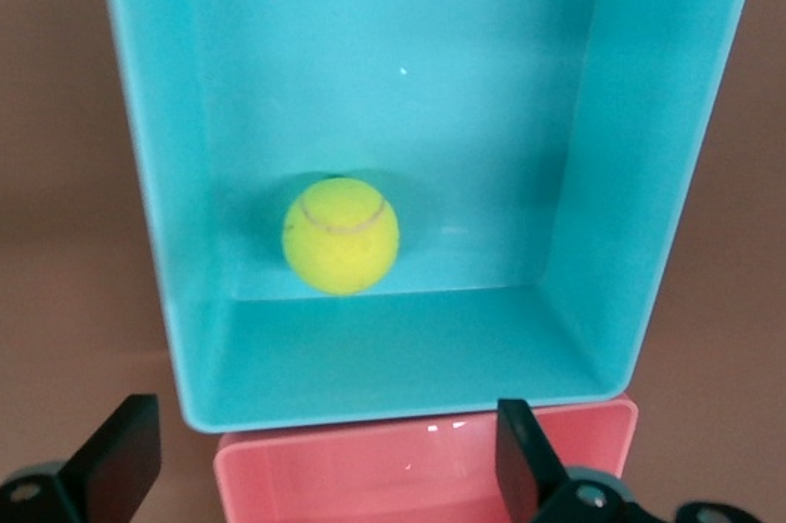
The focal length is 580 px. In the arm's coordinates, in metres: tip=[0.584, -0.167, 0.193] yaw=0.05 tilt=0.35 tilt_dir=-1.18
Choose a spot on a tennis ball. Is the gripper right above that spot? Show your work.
Tennis ball: at (339, 236)
Where the gripper would land: (311, 190)
Gap right in the picture ≈ 0.012 m
Gap up in the picture ≈ -0.017 m
Picture right, in the arm's axes = (cos(yaw), sin(yaw)) = (cos(0.05), sin(0.05)) = (0.999, 0.050)
Picture up, in the arm's axes = (-sin(yaw), cos(yaw)) = (-0.050, 0.999)
Move = gap right · picture right + gap up · picture up = 0.012 · (0.999, 0.050) + (-0.017) · (-0.050, 0.999) = (0.013, -0.016) m
Target = tip + move = (0.584, -0.167) + (0.013, -0.016) = (0.597, -0.183) m
Distance to move = √(0.013² + (-0.016)²) = 0.021 m
Lined up (within 0.02 m)? 0.021 ≥ 0.02, so no
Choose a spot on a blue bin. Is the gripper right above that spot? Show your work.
Blue bin: at (679, 125)
Where the gripper would land: (311, 190)
Gap right in the picture ≈ 0.164 m
Gap up in the picture ≈ 0.045 m
Picture right, in the arm's axes = (cos(yaw), sin(yaw)) = (cos(0.05), sin(0.05)) = (0.999, 0.050)
Picture up, in the arm's axes = (-sin(yaw), cos(yaw)) = (-0.050, 0.999)
Move = gap right · picture right + gap up · picture up = 0.164 · (0.999, 0.050) + 0.045 · (-0.050, 0.999) = (0.162, 0.053) m
Target = tip + move = (0.584, -0.167) + (0.162, 0.053) = (0.746, -0.114) m
Distance to move = √(0.162² + 0.053²) = 0.170 m
Lined up (within 0.02 m)? 0.170 ≥ 0.02, so no
